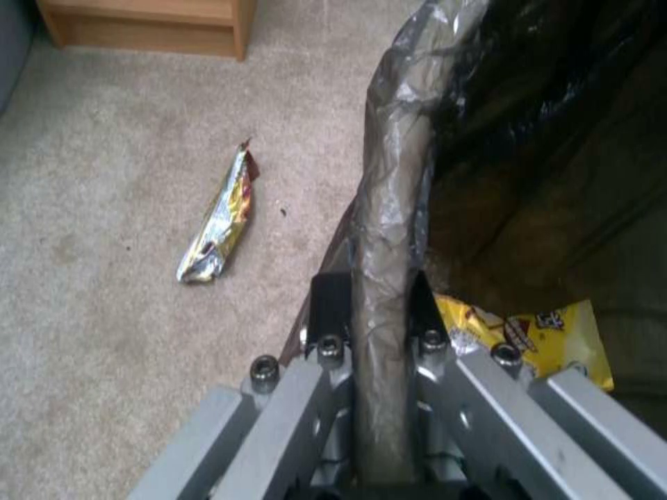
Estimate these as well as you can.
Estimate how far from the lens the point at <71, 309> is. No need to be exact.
roughly 42 cm
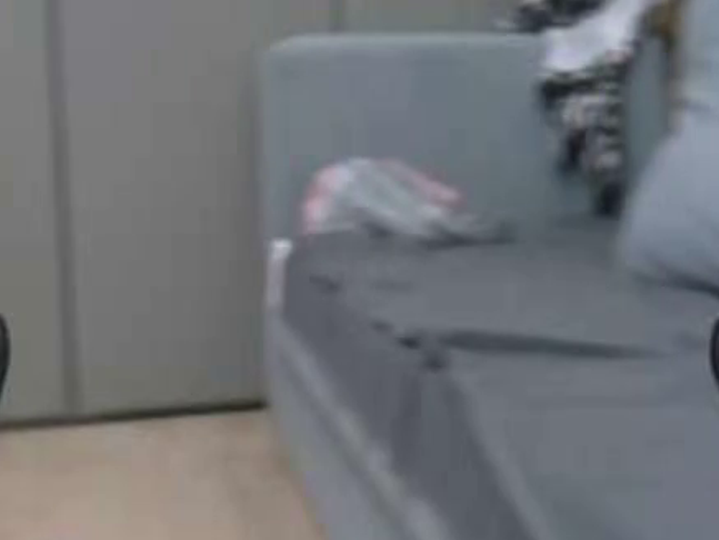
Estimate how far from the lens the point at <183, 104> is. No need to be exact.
roughly 165 cm
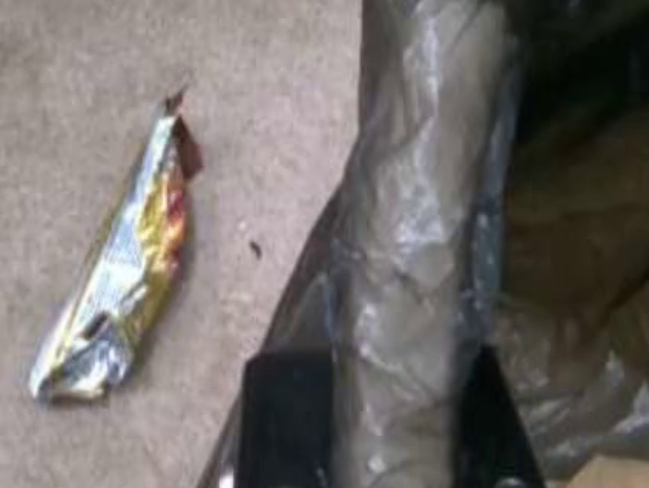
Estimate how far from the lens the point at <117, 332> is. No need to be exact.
roughly 46 cm
